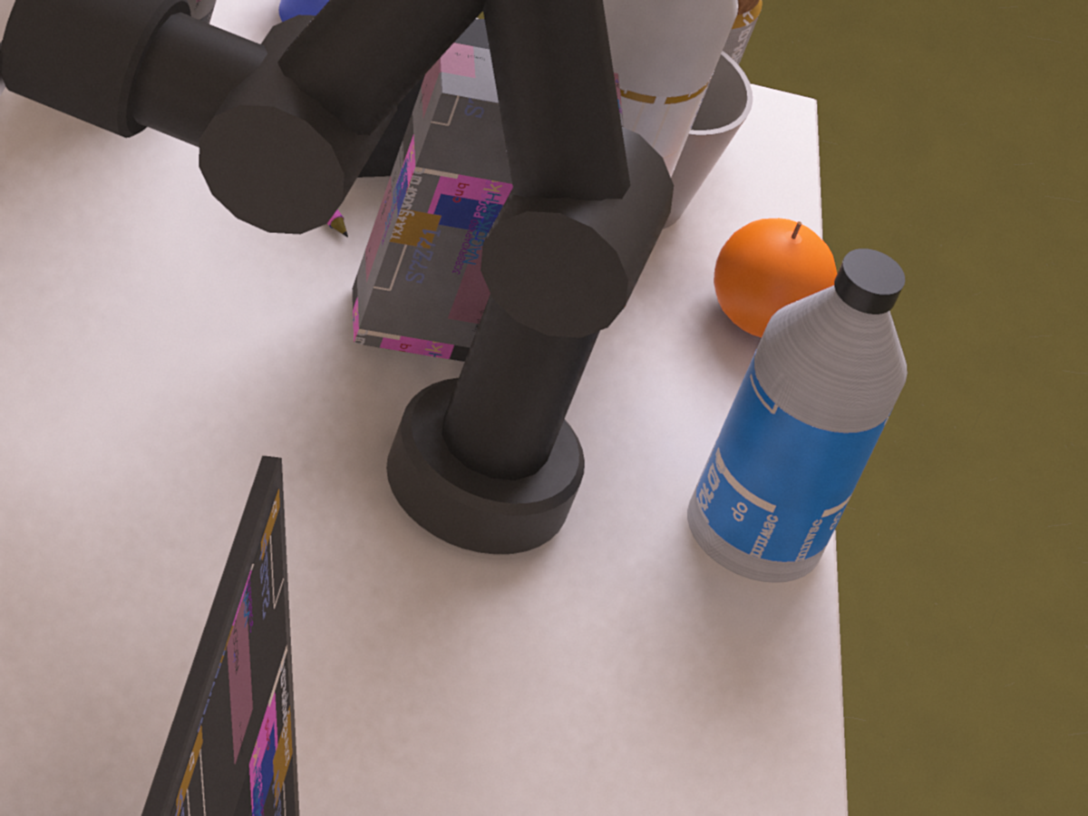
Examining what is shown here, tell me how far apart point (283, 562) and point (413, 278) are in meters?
0.350

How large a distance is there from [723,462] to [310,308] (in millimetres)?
225

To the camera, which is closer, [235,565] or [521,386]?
[235,565]

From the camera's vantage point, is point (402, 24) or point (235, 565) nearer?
point (235, 565)

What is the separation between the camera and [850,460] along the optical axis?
1.926 meters

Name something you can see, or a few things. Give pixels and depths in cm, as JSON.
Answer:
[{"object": "bottle", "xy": [802, 425], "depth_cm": 190.6}]

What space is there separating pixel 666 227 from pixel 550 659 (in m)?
0.328

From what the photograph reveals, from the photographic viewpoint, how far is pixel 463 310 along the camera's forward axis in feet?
6.565

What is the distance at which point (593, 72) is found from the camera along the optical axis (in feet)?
5.840

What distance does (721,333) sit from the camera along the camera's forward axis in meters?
2.097

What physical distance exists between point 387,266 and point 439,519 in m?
0.135

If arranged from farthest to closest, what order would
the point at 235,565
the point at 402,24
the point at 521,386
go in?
the point at 521,386
the point at 402,24
the point at 235,565

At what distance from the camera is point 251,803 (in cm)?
164.9

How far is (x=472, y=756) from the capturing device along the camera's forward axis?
1.843m

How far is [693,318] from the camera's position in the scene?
6.885 ft

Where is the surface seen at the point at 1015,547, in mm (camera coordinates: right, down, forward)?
(388, 115, 3388)

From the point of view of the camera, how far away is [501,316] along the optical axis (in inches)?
73.51

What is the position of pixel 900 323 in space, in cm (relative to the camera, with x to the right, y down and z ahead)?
(30.8, -7.3, 355.1)
